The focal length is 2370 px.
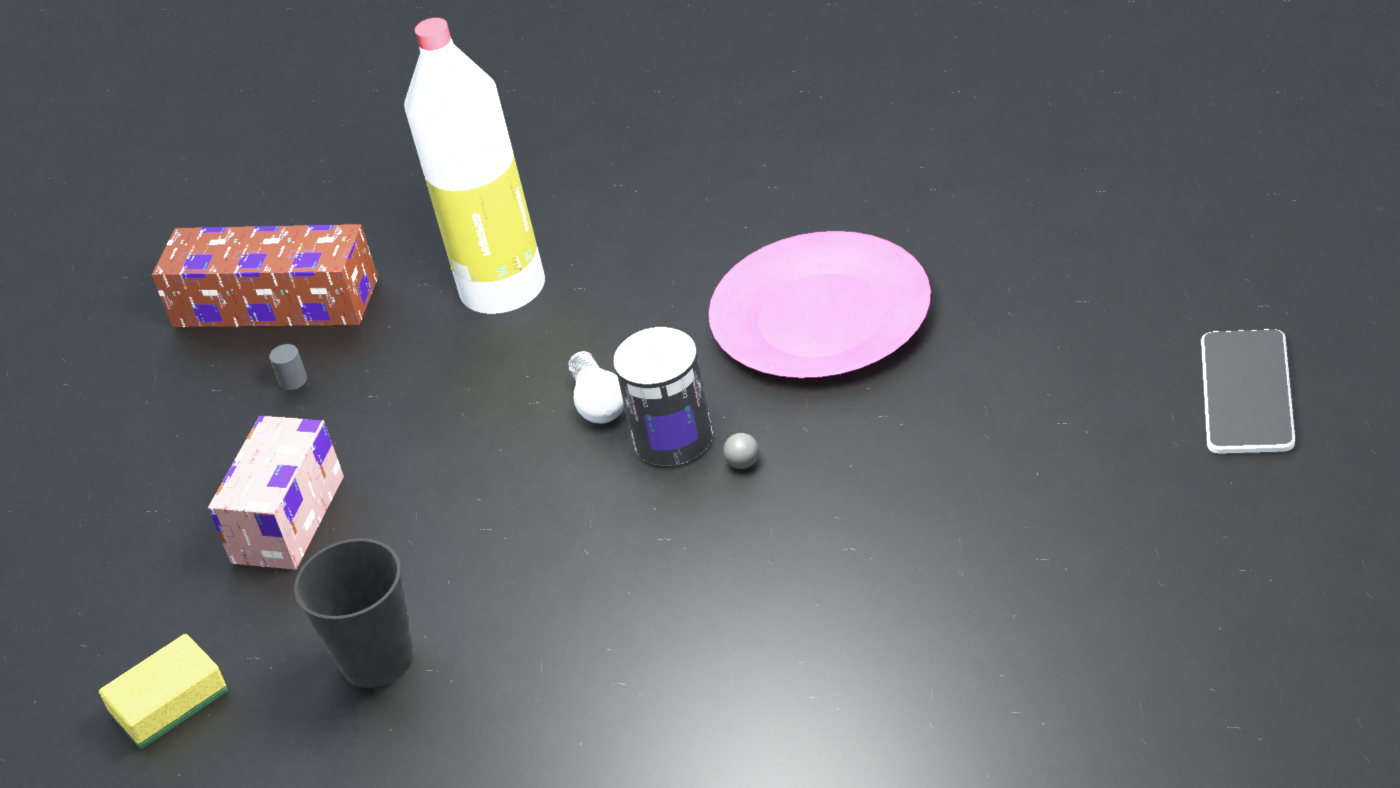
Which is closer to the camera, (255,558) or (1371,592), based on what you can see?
(1371,592)

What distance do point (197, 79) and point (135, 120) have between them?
0.302 ft

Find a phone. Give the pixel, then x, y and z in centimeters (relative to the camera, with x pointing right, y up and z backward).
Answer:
(1247, 392), at (48.4, 0.1, -209.9)

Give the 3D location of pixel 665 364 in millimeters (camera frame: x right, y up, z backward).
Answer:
(-30, 26, -2092)

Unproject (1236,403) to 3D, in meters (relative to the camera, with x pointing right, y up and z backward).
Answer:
(0.473, -0.008, -2.091)

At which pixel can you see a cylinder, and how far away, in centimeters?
[288,367], 230.0 centimeters

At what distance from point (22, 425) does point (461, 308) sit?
0.447m

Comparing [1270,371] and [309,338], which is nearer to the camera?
[1270,371]

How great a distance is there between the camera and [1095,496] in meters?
2.046

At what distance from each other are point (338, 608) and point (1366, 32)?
48.61 inches

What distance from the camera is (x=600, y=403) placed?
7.151 feet

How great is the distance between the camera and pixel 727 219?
7.908 feet

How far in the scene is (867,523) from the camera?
6.773 feet

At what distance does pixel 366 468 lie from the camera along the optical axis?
2.218 metres

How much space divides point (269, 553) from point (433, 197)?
1.279ft

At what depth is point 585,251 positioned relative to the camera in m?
2.408

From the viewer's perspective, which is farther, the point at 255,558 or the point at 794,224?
the point at 794,224

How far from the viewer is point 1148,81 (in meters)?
2.472

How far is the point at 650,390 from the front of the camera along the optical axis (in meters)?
2.089
